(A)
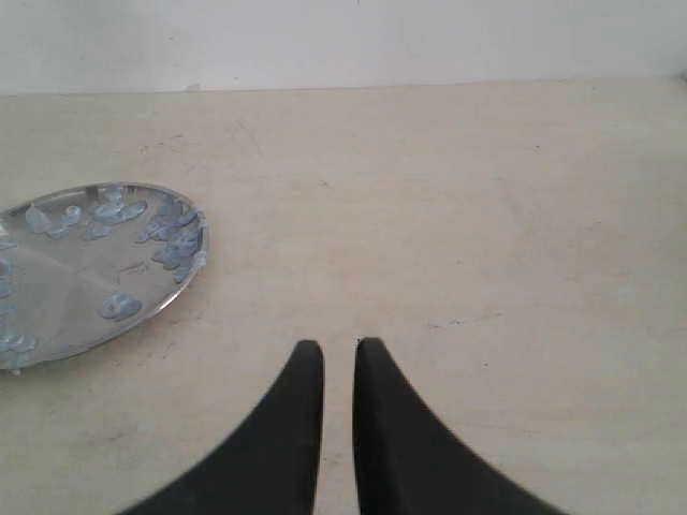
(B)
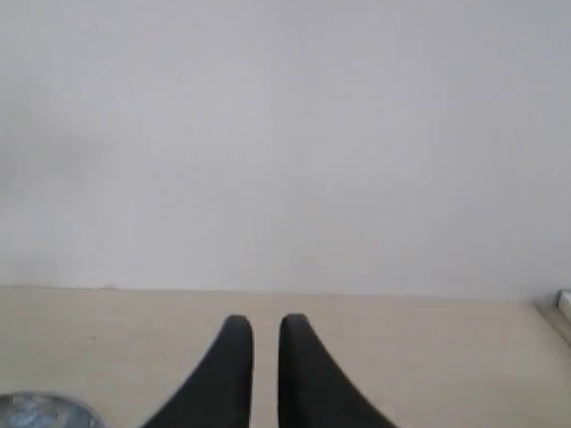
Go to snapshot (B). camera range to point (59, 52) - 64 cm
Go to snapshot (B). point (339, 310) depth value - 76 cm
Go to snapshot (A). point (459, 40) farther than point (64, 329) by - 27 cm
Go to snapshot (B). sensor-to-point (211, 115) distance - 67 cm
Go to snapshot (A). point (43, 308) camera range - 38 cm
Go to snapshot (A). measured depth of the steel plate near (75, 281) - 40 cm
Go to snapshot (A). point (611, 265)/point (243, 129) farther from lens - Point (243, 129)
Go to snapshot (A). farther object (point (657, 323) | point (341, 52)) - Point (341, 52)
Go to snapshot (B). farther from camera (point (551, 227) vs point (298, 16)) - Point (551, 227)
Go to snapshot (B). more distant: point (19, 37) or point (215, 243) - Point (215, 243)
